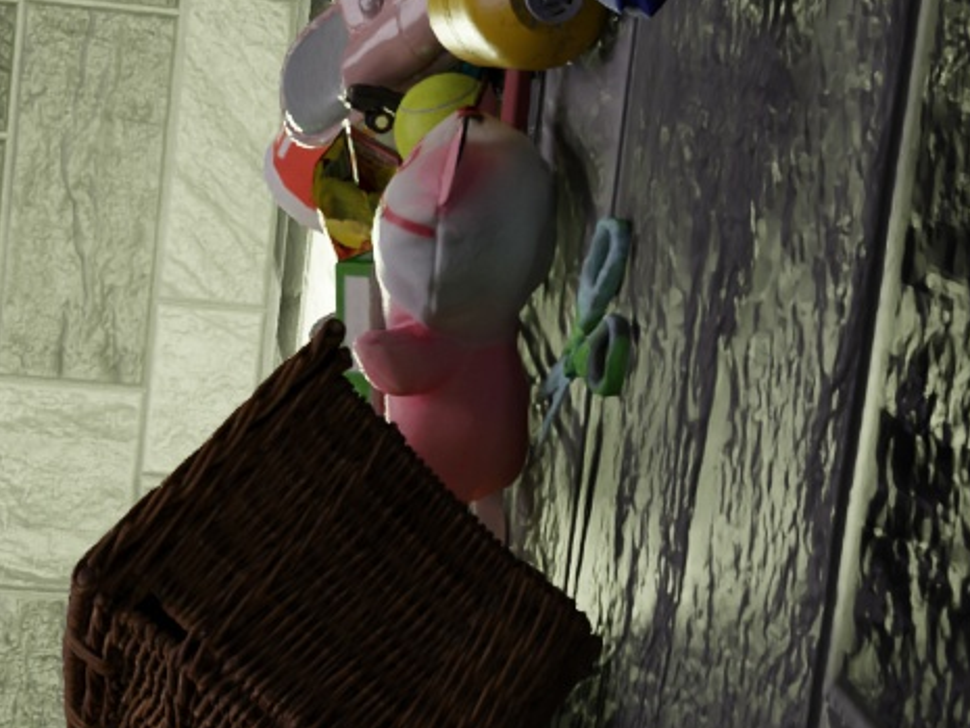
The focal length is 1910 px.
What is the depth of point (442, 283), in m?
0.90
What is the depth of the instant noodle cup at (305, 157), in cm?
134.9
